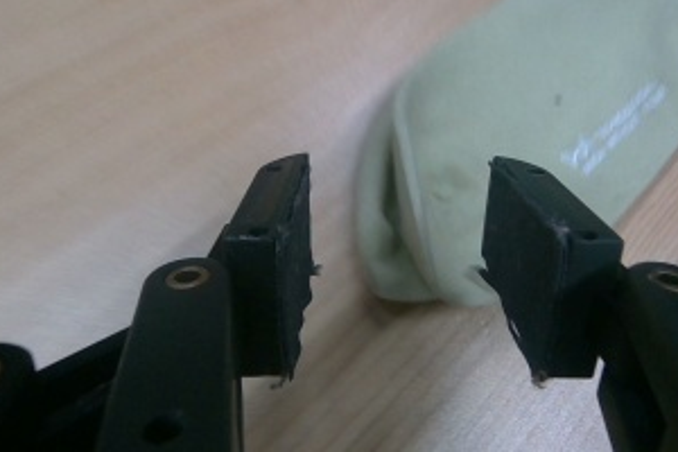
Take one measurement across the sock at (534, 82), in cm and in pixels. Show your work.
True span ≈ 8.1 cm
Edges: (478, 19), (635, 197)
Span in the image = sqrt((635 - 478)^2 + (197 - 19)^2) = 237 px
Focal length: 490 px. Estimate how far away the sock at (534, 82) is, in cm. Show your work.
Distance from the camera = focal length * true span / span in the image = 490 * 8.1 / 237 = 16.7 cm
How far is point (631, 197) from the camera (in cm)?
15.7
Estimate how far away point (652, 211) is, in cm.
15.6
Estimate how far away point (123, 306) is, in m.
0.135
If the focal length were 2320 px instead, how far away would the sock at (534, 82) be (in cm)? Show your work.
Distance from the camera = focal length * true span / span in the image = 2320 * 8.1 / 237 = 79.3 cm
